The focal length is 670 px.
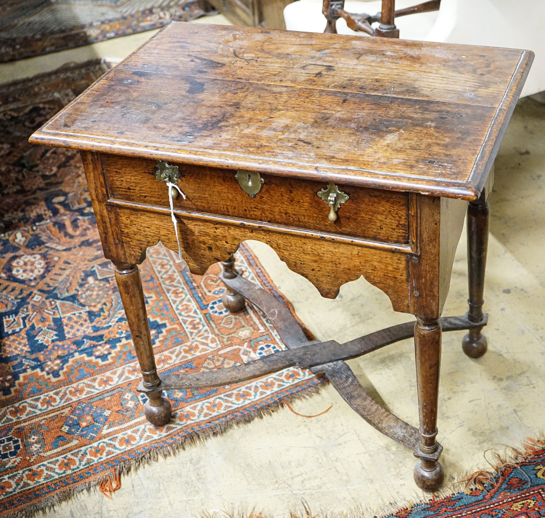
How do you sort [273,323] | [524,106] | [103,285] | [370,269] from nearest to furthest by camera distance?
[370,269]
[273,323]
[103,285]
[524,106]

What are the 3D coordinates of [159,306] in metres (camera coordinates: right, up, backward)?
(-0.40, -0.17, -2.38)

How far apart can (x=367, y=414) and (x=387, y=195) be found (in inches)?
30.2

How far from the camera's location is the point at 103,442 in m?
1.92

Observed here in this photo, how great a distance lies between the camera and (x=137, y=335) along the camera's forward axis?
1.76 m

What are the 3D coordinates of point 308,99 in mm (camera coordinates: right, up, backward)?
(79, 346, -1458)

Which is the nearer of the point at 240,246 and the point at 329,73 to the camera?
the point at 329,73

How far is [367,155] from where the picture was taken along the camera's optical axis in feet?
4.11

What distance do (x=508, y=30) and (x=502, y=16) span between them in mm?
64

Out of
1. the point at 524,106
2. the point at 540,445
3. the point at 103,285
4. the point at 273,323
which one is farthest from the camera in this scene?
the point at 524,106

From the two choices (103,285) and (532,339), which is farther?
(103,285)

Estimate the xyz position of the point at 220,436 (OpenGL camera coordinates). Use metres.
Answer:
(-0.15, -0.51, -1.92)

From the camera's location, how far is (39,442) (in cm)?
194

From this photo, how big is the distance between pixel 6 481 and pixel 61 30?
3953mm

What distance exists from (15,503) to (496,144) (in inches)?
58.9

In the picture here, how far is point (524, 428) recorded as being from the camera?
1840mm

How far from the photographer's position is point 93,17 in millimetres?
5109

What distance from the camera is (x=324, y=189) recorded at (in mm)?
1301

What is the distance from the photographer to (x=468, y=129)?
1.31 metres

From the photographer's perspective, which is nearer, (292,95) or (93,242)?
(292,95)

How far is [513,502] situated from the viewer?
1651 mm

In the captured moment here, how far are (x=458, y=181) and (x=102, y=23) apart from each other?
4.41 metres

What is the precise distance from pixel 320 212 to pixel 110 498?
1001 mm
